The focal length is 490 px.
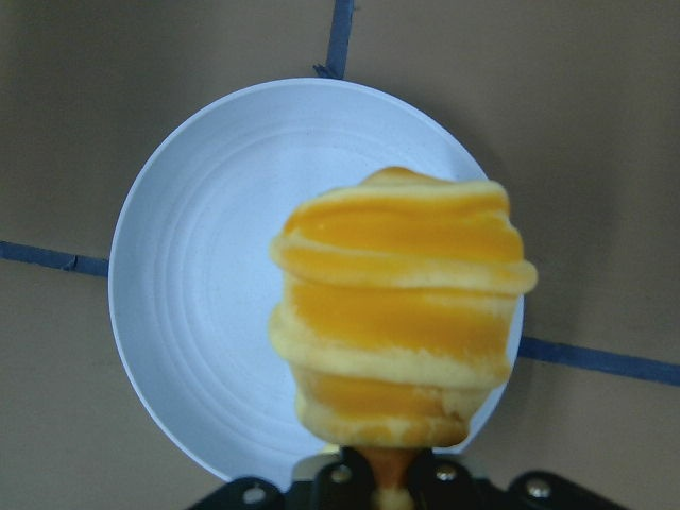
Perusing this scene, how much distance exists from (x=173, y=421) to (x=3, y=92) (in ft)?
0.71

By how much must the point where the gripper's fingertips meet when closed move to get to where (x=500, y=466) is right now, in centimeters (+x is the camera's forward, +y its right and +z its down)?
(8.5, 6.7, 4.8)

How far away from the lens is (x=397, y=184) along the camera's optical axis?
11.6 centimetres

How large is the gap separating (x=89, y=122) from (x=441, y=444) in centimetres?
26.2

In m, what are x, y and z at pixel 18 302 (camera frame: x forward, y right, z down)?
(0.294, -0.194, 0.028)

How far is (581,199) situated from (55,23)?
0.977 ft

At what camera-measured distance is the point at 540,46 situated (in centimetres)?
23.0

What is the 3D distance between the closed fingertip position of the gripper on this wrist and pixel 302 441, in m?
0.11

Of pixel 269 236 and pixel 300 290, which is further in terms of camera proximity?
pixel 269 236

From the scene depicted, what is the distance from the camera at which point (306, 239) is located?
0.379 ft

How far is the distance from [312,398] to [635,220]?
0.19 m

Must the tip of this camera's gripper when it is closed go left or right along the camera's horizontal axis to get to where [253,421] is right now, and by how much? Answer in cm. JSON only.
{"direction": "left", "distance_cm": 5.9}

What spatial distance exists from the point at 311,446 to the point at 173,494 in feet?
0.31

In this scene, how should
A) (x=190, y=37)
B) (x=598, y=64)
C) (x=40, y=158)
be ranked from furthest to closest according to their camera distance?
(x=40, y=158) → (x=190, y=37) → (x=598, y=64)

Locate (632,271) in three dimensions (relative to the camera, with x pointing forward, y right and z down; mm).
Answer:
(229, 135, 8)

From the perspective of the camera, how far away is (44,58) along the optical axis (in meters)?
0.28

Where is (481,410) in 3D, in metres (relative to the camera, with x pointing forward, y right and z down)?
(0.241, 0.068, 0.076)

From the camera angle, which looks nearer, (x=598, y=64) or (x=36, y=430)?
(x=598, y=64)

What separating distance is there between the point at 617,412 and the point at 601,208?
0.10 meters

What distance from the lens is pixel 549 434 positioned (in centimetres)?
24.0

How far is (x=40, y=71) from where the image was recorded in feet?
0.93

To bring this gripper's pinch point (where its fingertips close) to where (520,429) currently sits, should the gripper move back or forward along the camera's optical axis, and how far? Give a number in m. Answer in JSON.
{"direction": "forward", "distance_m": 0.082}

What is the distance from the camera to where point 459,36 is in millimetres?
237

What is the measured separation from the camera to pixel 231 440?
0.854ft

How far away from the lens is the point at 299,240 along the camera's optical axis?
116 millimetres

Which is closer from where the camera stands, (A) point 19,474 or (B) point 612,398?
(B) point 612,398

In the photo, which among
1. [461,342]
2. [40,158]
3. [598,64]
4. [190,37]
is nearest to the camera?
[461,342]
